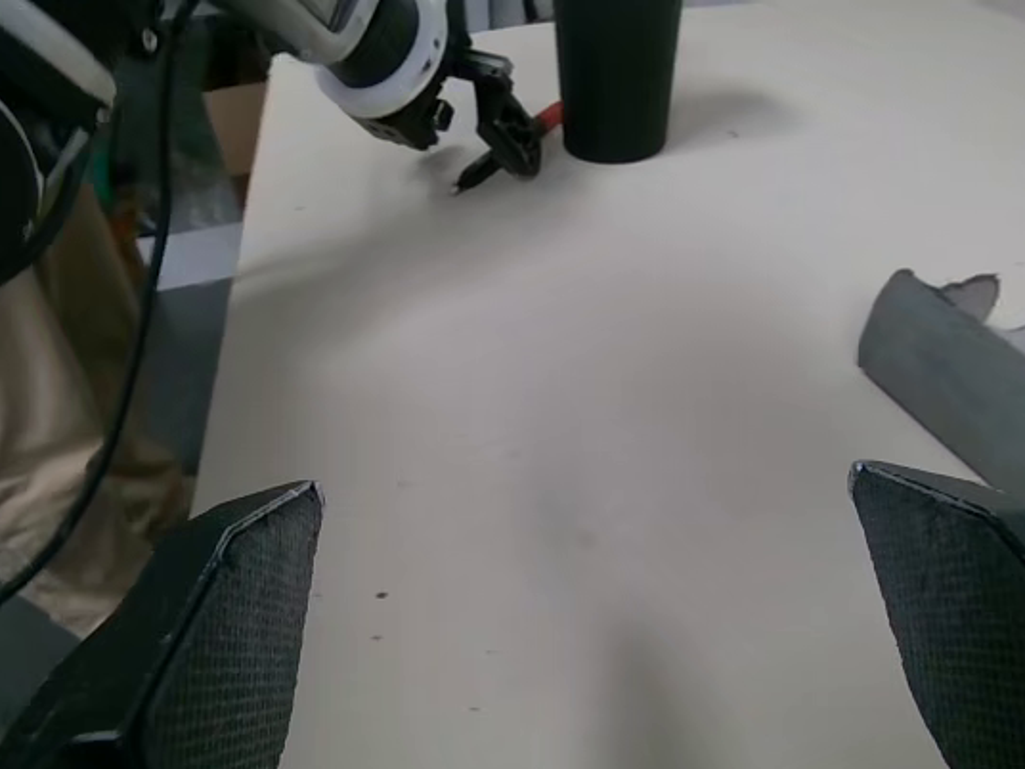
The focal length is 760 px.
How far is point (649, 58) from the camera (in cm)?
39.2
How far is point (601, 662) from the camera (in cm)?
19.8
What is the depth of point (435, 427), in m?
0.274
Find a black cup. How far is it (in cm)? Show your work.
Location: (612, 43)
Edge pixels: (561, 81), (672, 81)
Size in the image = 672 - 561 = 111 px
Physical size ≈ 6.0 cm
Distance = focal length * physical size / size in the image = 760 * 6.0 / 111 = 41.1 cm
